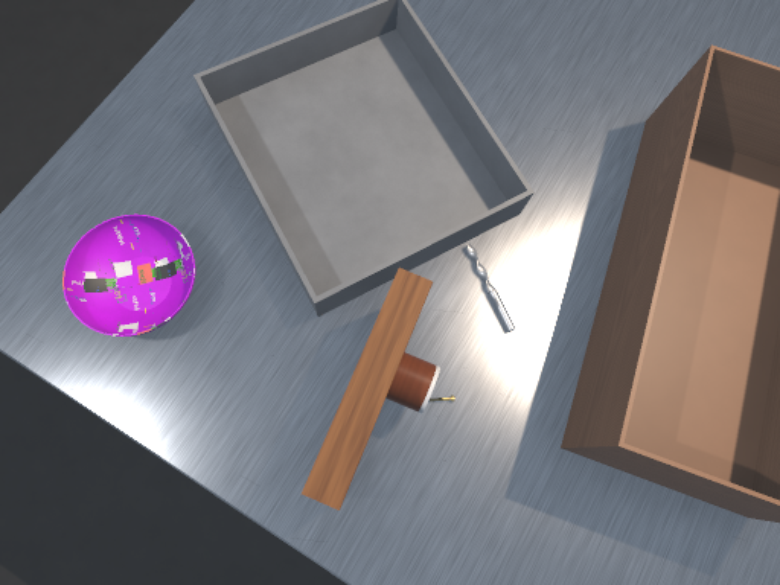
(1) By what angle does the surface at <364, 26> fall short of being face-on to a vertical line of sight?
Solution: 90 degrees
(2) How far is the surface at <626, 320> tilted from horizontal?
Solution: 90 degrees
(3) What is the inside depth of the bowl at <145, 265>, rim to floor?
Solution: 3.2 cm
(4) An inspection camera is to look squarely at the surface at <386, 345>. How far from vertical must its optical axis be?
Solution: 0 degrees
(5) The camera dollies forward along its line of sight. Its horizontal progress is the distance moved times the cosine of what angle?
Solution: 74 degrees
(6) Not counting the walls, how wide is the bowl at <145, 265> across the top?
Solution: 11.7 cm
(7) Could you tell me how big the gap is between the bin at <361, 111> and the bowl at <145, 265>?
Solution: 7.8 cm
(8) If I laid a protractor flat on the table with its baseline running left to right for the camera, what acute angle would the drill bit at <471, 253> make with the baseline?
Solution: 66 degrees
